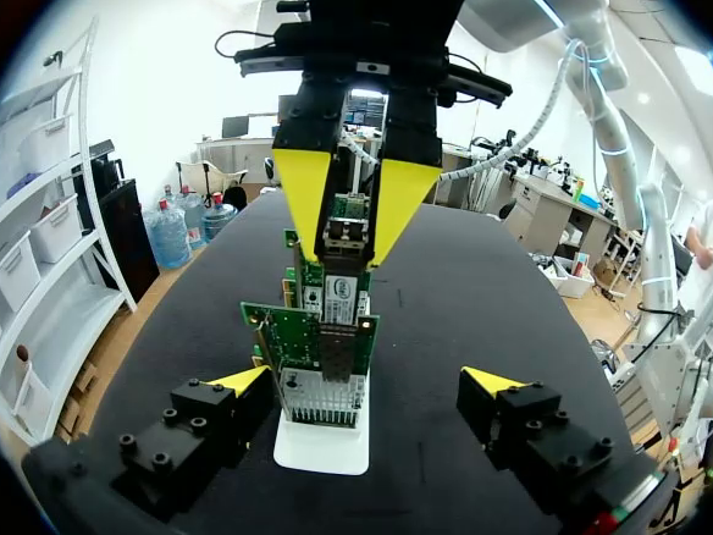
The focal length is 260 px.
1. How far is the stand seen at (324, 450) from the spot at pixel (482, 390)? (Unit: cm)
16.6
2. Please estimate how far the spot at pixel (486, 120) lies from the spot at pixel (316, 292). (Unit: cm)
312.1
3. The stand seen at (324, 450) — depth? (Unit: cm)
17.6
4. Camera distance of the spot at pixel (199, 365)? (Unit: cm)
22.8
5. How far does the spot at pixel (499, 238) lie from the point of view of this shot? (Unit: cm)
56.6
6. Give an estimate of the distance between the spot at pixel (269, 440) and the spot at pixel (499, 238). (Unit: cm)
62.4
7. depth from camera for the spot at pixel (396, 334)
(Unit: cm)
30.1
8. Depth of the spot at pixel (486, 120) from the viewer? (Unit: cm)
232.1
